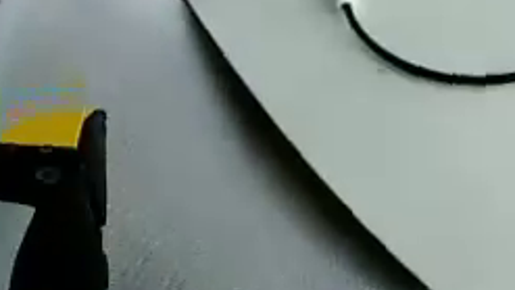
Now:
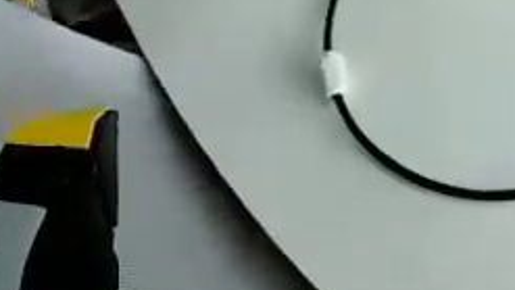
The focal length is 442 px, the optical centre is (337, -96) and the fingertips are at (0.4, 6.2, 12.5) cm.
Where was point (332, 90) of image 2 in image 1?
out of view
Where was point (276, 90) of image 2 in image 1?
[297, 11]
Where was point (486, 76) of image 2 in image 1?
out of view
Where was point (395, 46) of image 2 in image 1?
out of view
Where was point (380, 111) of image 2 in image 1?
[385, 19]
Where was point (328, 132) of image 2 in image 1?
[339, 38]
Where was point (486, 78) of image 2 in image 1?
out of view
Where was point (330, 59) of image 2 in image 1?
out of view
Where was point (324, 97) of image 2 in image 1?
[336, 8]
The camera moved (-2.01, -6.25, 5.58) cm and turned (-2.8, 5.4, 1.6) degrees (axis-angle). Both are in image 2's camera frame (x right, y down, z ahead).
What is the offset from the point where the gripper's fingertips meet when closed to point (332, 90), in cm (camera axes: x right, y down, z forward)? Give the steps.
Match in image 1: out of view, so can't triangulate
Estimated depth ≈ 26.8 cm
Right of the camera ≈ -0.3 cm
Down from the camera ≈ 12.0 cm
From the fingertips = (right, down, depth) - fingertips = (-0.3, 12.0, 26.8) - (0.4, 6.2, 12.5) = (-0.7, 5.8, 14.3) cm
Is that point where the fingertips would close? no
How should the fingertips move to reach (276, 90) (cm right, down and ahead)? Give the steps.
Match in image 1: (297, 11)
Lens distortion: too large to triangulate
Estimated depth ≈ 29.4 cm
Right of the camera ≈ -4.4 cm
Down from the camera ≈ 13.3 cm
From the fingertips = (right, down, depth) - fingertips = (-4.4, 13.3, 29.4) - (0.4, 6.2, 12.5) = (-4.8, 7.1, 16.9) cm
Is that point where the fingertips would close? no
